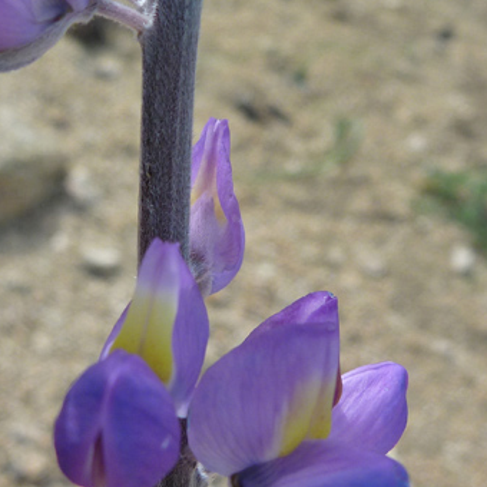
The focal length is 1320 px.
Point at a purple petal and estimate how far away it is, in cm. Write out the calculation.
Location: (269, 388)
Endpoints: (205, 466), (337, 308)
Span in the image = sqrt((337 - 205)^2 + (466 - 308)^2) = 206 px
Actual span ≈ 1.4 cm
Distance from the camera = focal length * actual span / span in the image = 1320 * 1.4 / 206 = 9.0 cm
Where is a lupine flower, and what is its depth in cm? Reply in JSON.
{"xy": [305, 446], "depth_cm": 8.9}
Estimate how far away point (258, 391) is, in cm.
8.7
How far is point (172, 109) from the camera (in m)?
0.09
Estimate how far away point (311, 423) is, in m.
0.09
